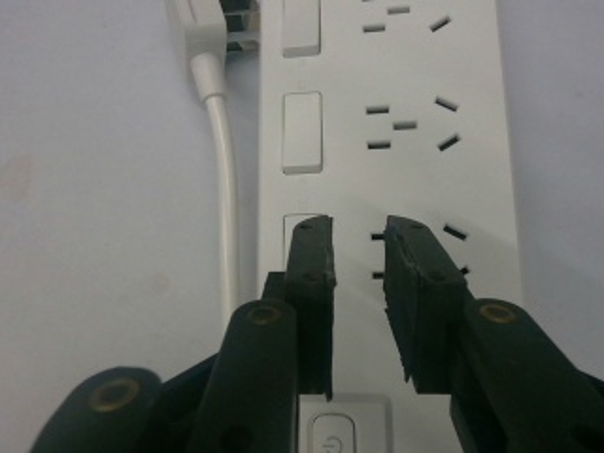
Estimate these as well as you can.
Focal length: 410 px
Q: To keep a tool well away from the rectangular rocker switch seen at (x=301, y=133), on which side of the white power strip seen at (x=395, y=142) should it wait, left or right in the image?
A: Right
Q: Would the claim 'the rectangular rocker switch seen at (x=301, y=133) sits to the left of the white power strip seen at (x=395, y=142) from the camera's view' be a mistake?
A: No
